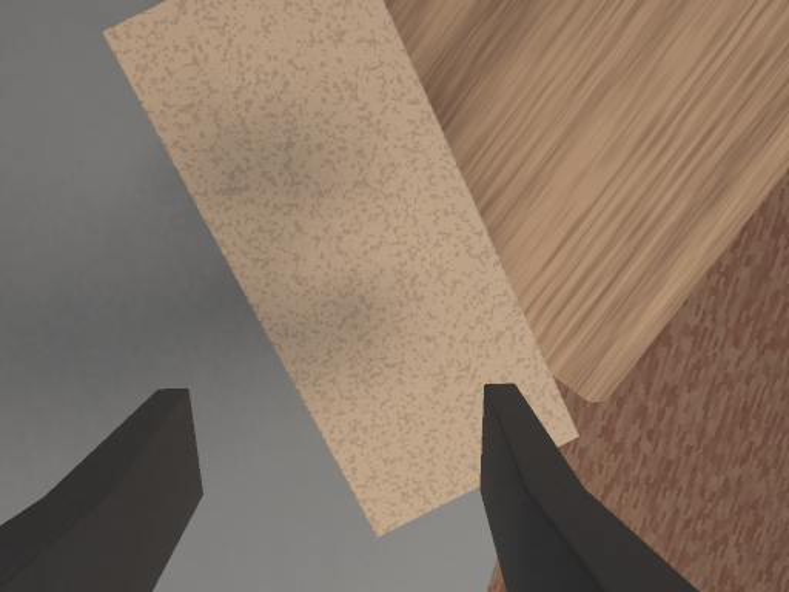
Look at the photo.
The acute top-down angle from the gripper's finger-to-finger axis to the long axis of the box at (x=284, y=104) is 65°.
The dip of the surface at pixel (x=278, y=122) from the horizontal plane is 0°.
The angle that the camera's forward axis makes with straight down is 10°.
